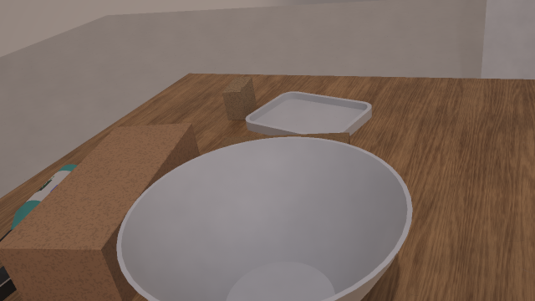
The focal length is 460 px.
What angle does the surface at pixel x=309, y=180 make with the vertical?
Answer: 29 deg
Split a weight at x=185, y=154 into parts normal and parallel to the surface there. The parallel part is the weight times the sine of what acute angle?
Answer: 90 deg
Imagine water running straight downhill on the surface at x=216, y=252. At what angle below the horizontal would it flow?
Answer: 58 deg
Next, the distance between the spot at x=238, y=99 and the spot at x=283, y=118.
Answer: 7.7 centimetres
